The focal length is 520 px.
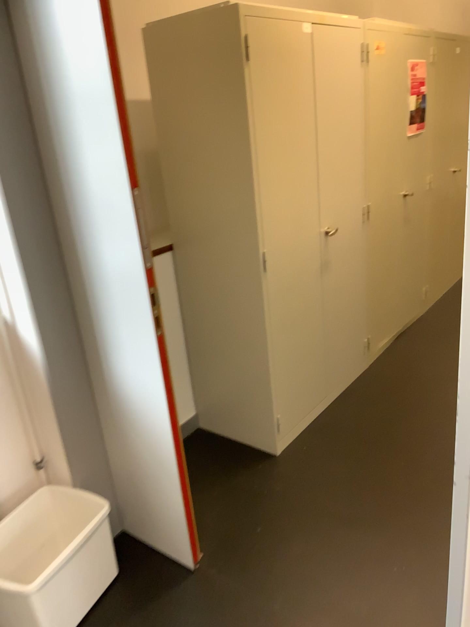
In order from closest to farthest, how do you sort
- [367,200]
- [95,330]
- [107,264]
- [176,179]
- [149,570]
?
[107,264]
[95,330]
[149,570]
[176,179]
[367,200]

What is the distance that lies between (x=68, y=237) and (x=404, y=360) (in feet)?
7.80

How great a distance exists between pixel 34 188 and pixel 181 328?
3.60 feet

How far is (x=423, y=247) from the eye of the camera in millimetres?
3865

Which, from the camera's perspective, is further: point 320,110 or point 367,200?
point 367,200

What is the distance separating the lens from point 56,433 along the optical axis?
1.86m

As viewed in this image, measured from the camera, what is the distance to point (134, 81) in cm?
217

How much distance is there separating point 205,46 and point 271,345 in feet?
3.98

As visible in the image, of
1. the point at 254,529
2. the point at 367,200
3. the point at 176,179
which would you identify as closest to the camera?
the point at 254,529

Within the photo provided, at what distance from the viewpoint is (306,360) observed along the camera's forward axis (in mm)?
2592

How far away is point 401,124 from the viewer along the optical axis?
317 cm

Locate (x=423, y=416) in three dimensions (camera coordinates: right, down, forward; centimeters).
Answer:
(97, 56, 267)

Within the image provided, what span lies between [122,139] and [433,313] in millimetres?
3251

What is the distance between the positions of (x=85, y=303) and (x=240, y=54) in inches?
41.1

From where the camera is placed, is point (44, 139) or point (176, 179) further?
point (176, 179)

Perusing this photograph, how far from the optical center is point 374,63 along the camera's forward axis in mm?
2766

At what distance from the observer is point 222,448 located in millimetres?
2588

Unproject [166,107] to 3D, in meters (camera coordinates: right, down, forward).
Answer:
(-0.28, -0.82, 2.15)

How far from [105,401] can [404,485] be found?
129cm

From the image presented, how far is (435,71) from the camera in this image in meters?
3.61

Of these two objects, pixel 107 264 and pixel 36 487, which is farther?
pixel 36 487

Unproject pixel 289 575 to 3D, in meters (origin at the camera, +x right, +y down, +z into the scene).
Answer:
(0.19, 0.94, 1.84)

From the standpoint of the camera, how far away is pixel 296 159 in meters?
2.26
